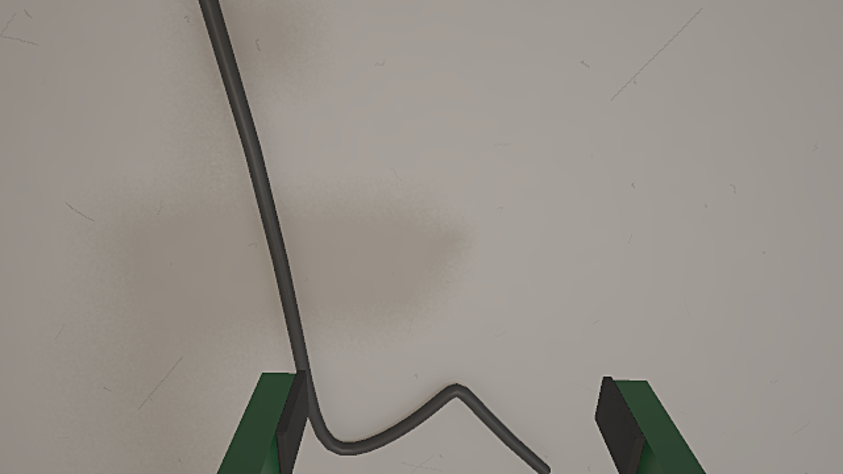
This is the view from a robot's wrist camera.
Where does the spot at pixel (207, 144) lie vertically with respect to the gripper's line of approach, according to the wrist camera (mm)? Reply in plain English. The up/down offset of the spot at pixel (207, 144) from the tool axis, in the gripper's frame, is 32 millimeters up.
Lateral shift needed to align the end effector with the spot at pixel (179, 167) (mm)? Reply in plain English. Taken left-right from the claw, the spot at pixel (179, 167) is located 108 millimeters left.
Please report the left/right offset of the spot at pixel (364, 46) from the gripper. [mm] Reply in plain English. The lateral offset of the spot at pixel (364, 46) from the gripper fingertips is 29 millimeters left.
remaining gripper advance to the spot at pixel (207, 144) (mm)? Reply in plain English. The approach depth from the fingertips to the spot at pixel (207, 144) is about 115 millimeters.
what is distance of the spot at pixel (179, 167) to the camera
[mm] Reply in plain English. In camera coordinates, the spot at pixel (179, 167) has a depth of 213 millimeters.
